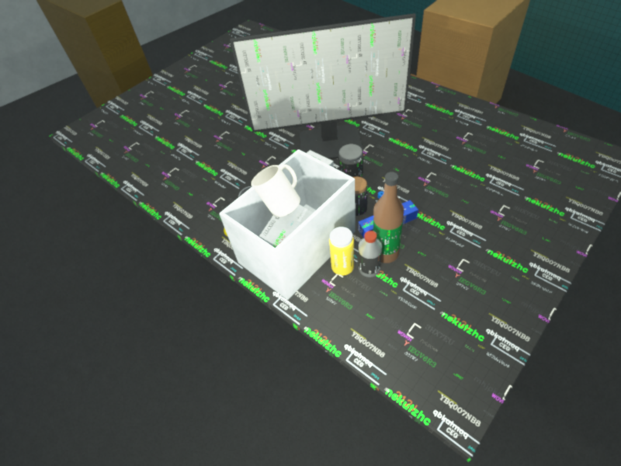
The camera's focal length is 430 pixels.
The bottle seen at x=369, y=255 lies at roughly 109.9 centimeters from the camera.
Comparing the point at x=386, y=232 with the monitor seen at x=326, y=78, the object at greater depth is the monitor seen at x=326, y=78.
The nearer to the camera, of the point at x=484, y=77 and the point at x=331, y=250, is the point at x=331, y=250.
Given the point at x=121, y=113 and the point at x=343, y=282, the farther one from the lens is the point at x=121, y=113.
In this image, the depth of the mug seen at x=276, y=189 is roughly 107.1 centimeters.
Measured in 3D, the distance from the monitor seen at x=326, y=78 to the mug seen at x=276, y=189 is 48.2 centimeters.
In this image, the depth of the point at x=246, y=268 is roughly 123.1 centimeters.
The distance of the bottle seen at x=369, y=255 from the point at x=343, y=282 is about 12.7 centimeters.
